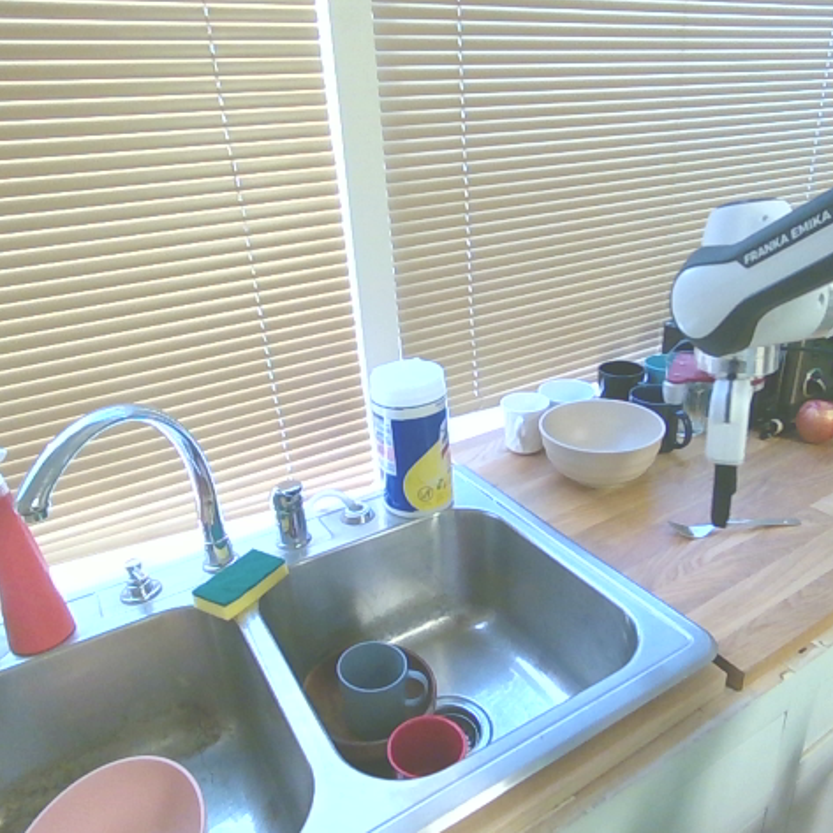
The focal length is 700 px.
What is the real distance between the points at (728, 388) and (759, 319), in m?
0.109
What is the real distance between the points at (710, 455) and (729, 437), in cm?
2.7
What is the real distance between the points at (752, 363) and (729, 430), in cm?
8.0
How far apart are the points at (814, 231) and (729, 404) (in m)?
0.221
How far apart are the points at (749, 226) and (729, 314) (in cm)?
14.9
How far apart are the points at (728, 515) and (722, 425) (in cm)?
13.4
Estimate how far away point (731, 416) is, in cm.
68.7
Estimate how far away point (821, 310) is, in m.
0.605
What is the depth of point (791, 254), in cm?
51.3
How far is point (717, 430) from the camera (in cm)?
69.6
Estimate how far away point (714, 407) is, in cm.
69.4
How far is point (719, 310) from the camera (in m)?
0.583
